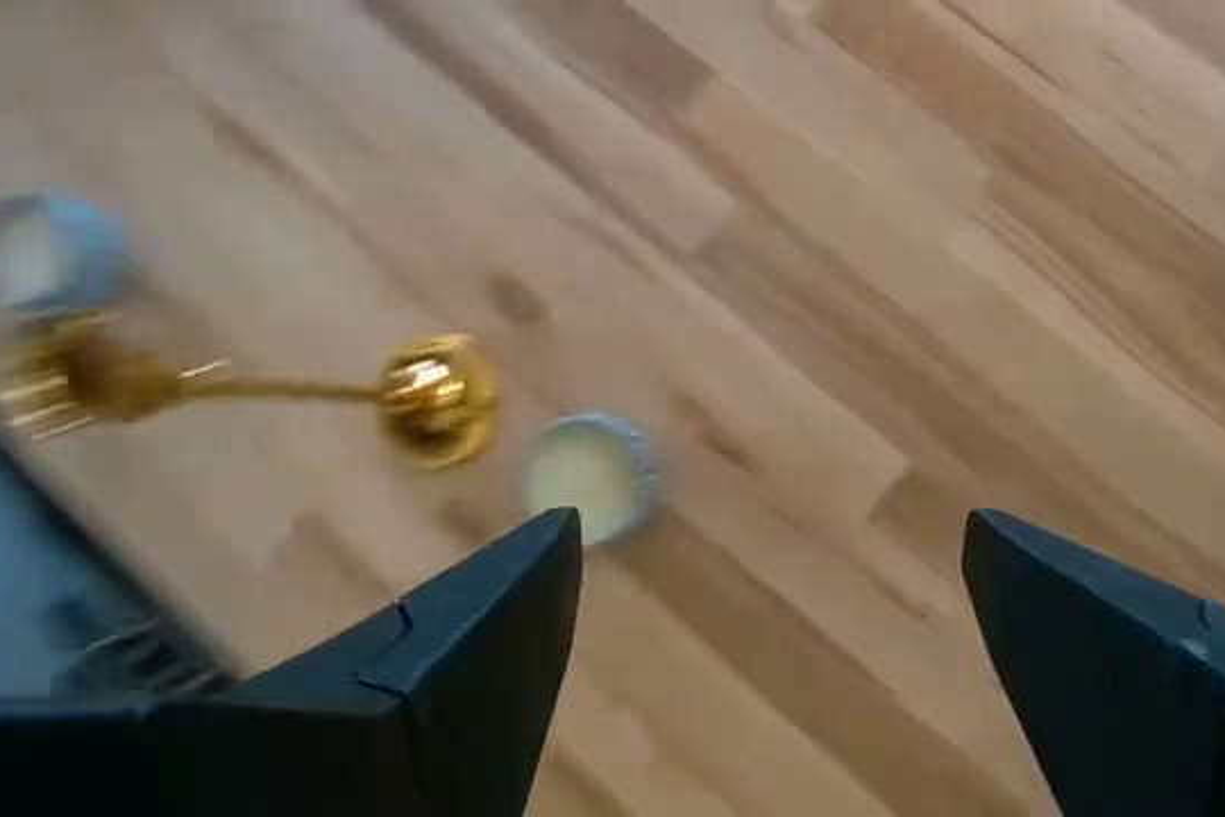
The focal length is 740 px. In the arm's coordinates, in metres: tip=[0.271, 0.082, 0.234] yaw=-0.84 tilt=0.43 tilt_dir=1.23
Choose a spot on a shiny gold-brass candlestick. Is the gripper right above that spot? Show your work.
Shiny gold-brass candlestick: at (80, 377)
Going straight down, the gripper lands at: (852, 457)
Offset right in the image: about -0.202 m
Offset up in the image: about 0.029 m
Image right, in the arm's axes = (cos(yaw), sin(yaw)) = (cos(-0.84), sin(-0.84)) = (0.667, -0.745)
Image up, in the arm's axes = (-sin(yaw), cos(yaw)) = (0.745, 0.667)
Move = offset right * image right + offset up * image up = -0.202 * (0.667, -0.745) + 0.029 * (0.745, 0.667) = (-0.113, 0.170) m
Target = tip + move = (0.271, 0.082) + (-0.113, 0.170) = (0.158, 0.252) m
Distance to move = sqrt((-0.113)^2 + 0.170^2) = 0.204 m
Lined up (within 0.02 m)? 0.204 >= 0.02, so no
